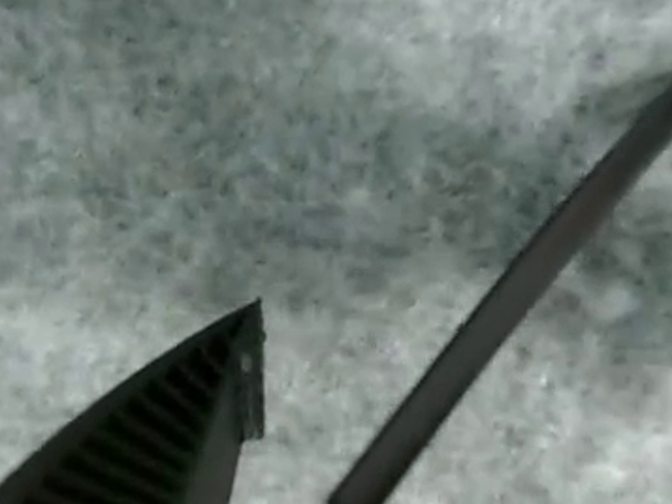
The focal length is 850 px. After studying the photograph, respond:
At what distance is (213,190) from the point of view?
12.4 centimetres

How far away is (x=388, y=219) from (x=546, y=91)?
28 mm

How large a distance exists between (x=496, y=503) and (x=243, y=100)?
7.1cm

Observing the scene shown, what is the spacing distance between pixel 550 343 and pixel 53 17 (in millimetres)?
85

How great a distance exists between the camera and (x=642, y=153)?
11.3 cm

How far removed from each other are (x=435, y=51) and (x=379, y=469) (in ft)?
0.19

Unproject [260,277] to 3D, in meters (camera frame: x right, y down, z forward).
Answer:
(-0.011, 0.004, 0.126)

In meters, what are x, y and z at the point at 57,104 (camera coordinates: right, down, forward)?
(-0.041, -0.022, 0.123)

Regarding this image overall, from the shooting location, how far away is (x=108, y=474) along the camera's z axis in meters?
0.09

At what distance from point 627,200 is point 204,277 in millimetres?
62

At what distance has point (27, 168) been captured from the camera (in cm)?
12.5

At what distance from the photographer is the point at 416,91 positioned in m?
0.12

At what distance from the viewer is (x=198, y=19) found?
11.8cm

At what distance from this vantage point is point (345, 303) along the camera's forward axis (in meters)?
0.13

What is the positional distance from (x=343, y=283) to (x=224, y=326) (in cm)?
1.8

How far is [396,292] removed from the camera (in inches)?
4.92

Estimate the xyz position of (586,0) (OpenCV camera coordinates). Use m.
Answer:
(0.034, -0.034, 0.114)

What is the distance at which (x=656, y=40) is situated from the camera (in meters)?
0.11
